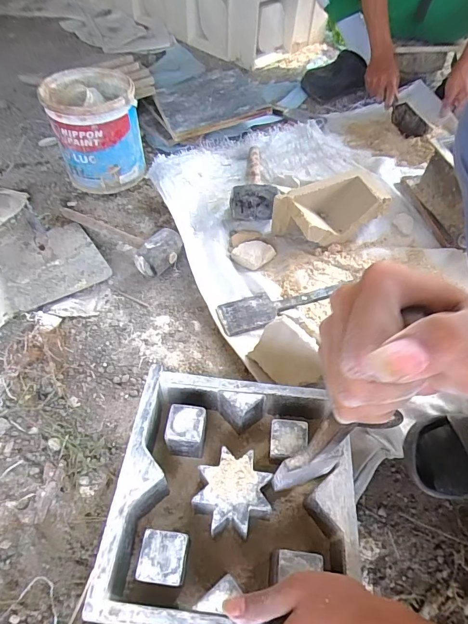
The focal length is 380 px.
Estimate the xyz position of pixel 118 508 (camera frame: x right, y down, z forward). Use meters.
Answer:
(-0.107, 0.181, 0.351)

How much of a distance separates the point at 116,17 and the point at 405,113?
3.387 ft

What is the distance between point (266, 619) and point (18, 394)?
17.23 inches

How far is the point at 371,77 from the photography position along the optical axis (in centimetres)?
108.3

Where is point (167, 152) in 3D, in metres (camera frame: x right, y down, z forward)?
(-0.159, -0.379, 0.909)

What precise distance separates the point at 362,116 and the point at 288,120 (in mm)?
238

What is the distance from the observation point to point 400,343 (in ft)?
0.50

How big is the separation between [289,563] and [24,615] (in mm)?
300

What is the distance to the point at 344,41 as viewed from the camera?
4.383 ft

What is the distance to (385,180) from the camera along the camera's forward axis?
91.4 cm

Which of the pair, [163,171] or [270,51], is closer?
[163,171]

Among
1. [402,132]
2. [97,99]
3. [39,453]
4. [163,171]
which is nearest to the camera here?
[39,453]

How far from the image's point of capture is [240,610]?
30.3cm

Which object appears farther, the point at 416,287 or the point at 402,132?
the point at 402,132

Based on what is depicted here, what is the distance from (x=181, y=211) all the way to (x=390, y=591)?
690mm

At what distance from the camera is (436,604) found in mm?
423

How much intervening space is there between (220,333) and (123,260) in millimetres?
253

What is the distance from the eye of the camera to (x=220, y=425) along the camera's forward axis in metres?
0.46

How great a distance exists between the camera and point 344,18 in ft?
3.98

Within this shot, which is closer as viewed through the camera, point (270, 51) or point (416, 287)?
point (416, 287)

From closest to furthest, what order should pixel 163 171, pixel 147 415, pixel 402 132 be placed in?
pixel 147 415
pixel 163 171
pixel 402 132

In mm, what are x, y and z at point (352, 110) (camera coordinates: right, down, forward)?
(355, -602, 1141)

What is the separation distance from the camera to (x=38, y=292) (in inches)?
25.78
